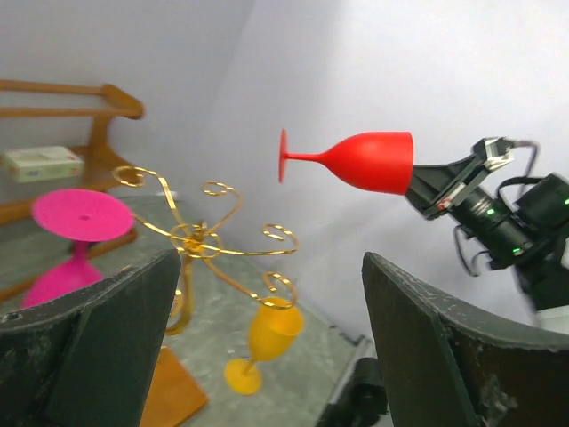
- straight-line distance the surface at [555, 149] to the surface at [556, 266]: 37.3 cm
- measured depth of the surface at [555, 149]: 68.5 cm
- farther item, the surface at [279, 247] vs the surface at [109, 390]: The surface at [279, 247]
- sensor-to-surface at [215, 127] distance: 101.5 cm
